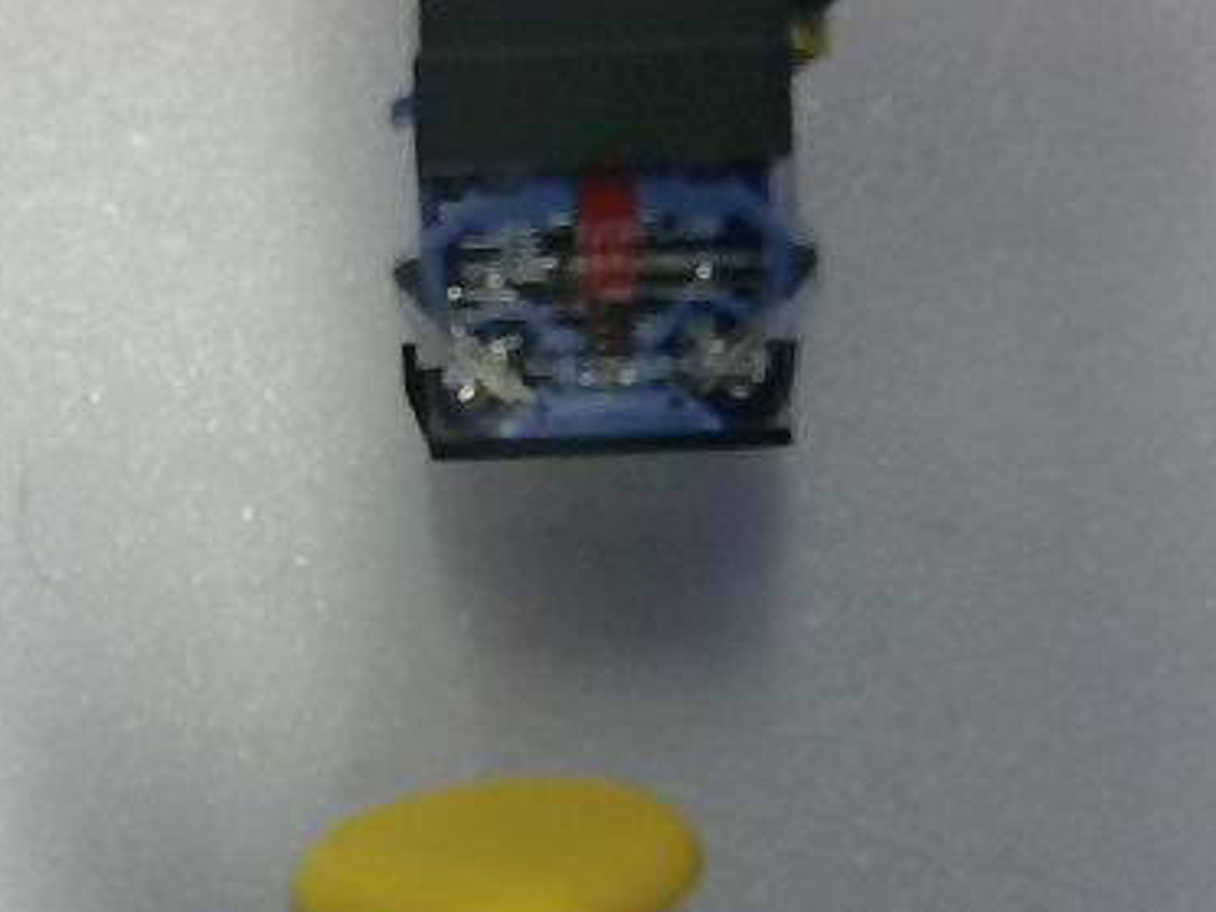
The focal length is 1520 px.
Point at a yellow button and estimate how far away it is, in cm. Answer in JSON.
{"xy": [495, 871], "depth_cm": 13.8}
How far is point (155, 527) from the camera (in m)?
0.164
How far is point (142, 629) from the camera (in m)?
0.165
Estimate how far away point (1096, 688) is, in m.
0.166
